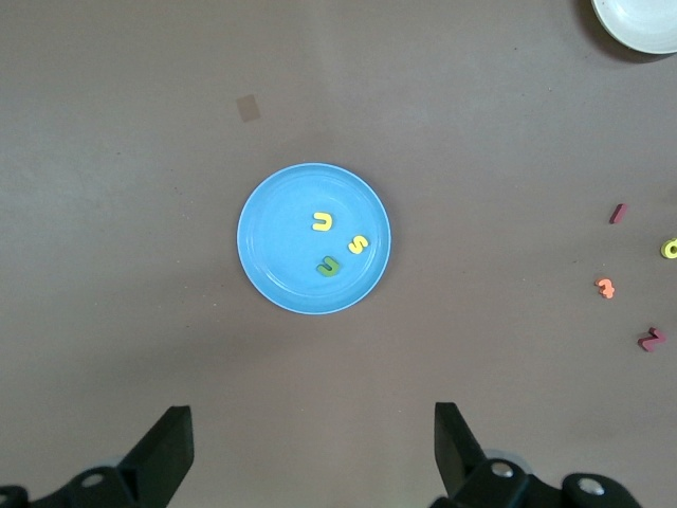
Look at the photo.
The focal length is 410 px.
- Please compute the straight-line distance between the spot at pixel x=28, y=343 and the spot at pixel x=324, y=385. Answer in centimeters. Reply in plain English.
- I get 42.0 cm.
- Depth to the spot at pixel x=28, y=343, please. Answer in centimeters. Reply in plain English.
- 56.9 cm or so.
- Find the real distance, not the image one, between the spot at pixel x=573, y=194 and the spot at pixel x=181, y=363. Answer in centimeters. Reply in plain English.
- Looks like 59.4 cm.
- What's the spatial distance between the spot at pixel x=36, y=82 and the spot at pixel x=630, y=250? Answer in centimeters. Reply in plain English.
- Just about 81.4 cm.
- Tell me the distance from the viewpoint to the spot at pixel x=36, y=82. Answer in centimeters. Reply in plain English.
- The spot at pixel x=36, y=82 sits about 50.3 cm away.
